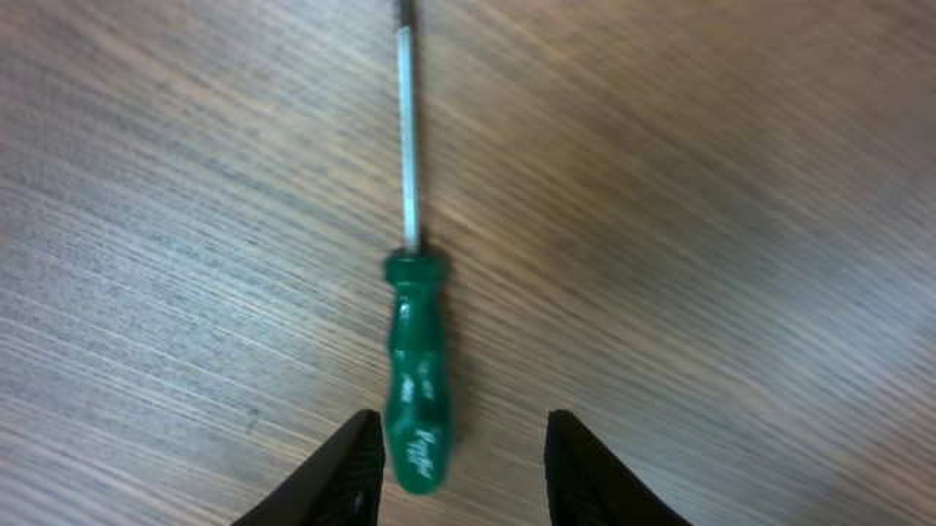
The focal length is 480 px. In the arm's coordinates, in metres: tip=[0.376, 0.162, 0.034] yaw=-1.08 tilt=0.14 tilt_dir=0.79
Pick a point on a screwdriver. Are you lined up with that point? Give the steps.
Screwdriver: pixel (417, 422)
Going straight down, the gripper lands at: (473, 330)
Gap right in the picture ≈ -0.014 m
Gap up in the picture ≈ -0.020 m
Picture right, in the arm's axes = (cos(yaw), sin(yaw)) = (cos(-1.08), sin(-1.08)) = (0.471, -0.882)
Picture up, in the arm's axes = (-sin(yaw), cos(yaw)) = (0.882, 0.471)
Move = gap right × picture right + gap up × picture up = -0.014 × (0.471, -0.882) + (-0.020) × (0.882, 0.471) = (-0.024, 0.003) m
Target = tip + move = (0.376, 0.162) + (-0.024, 0.003) = (0.352, 0.165) m
Length of the move = √((-0.024)² + 0.003²) = 0.024 m
Lined up (within 0.02 m)? 0.024 ≥ 0.02, so no
